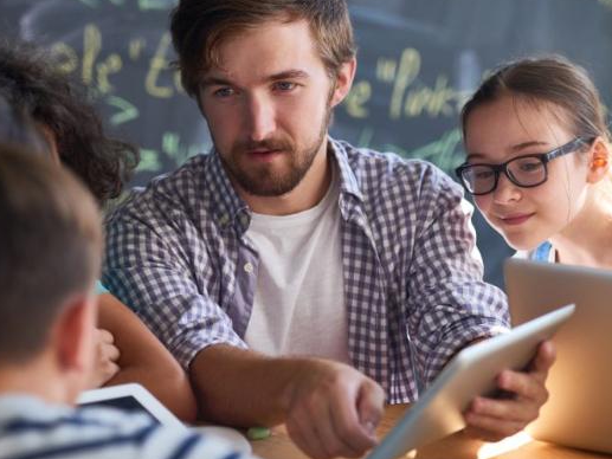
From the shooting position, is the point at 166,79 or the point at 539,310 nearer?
the point at 539,310

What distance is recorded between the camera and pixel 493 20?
10.1 ft

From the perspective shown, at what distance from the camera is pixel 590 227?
6.64 ft

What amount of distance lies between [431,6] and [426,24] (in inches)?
2.1

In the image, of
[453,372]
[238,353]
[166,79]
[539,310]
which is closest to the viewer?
[453,372]

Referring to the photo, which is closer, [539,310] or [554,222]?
[539,310]

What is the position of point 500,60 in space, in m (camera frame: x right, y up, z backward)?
(0.58, 0.50, -3.11)

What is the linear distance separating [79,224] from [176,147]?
6.67ft

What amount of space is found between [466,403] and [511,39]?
2056 mm

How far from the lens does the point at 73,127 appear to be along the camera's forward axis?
161 cm

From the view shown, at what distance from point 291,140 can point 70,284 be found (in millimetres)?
1115

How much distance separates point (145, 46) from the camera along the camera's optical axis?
105 inches

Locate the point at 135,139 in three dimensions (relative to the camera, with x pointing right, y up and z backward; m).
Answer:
(-0.44, 0.23, -2.70)

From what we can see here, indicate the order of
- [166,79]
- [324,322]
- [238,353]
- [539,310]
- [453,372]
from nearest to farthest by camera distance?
1. [453,372]
2. [539,310]
3. [238,353]
4. [324,322]
5. [166,79]

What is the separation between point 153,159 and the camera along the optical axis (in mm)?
2739

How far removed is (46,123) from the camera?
1.58 meters

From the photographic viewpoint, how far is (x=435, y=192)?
73.2 inches

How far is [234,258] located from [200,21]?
0.42 metres

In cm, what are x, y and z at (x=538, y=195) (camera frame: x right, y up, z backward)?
(43, 6, -193)

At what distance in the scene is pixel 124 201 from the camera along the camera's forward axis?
1.85 meters

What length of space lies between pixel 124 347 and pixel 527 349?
618 mm

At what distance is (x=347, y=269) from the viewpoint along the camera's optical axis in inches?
72.7

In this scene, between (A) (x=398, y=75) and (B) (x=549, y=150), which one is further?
(A) (x=398, y=75)
